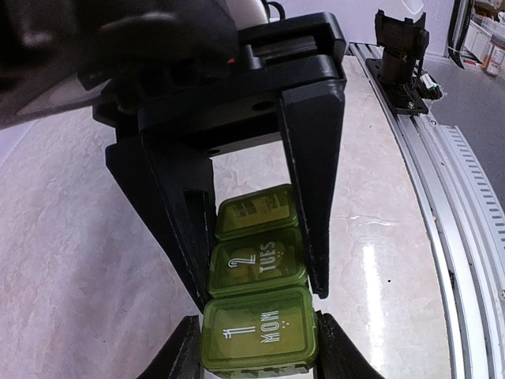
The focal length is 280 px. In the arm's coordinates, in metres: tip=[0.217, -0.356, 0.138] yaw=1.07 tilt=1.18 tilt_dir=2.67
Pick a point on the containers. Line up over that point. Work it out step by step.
Containers: pixel (259, 264)
Where the gripper would land: (256, 328)
Error right in the image ≈ 0.001 m
Error up in the image ≈ 0.022 m
Image right, in the arm's axes = (cos(yaw), sin(yaw)) = (cos(1.07), sin(1.07)) = (0.480, 0.877)
Image up, in the arm's axes = (-sin(yaw), cos(yaw)) = (-0.877, 0.480)
Move = error right × image right + error up × image up = 0.001 × (0.480, 0.877) + 0.022 × (-0.877, 0.480) = (-0.019, 0.011) m
Target = tip + move = (0.217, -0.356) + (-0.019, 0.011) = (0.198, -0.345) m
Length of the move = √((-0.019)² + 0.011²) = 0.022 m
Already lined up (within 0.02 m)? 0.022 ≥ 0.02, so no
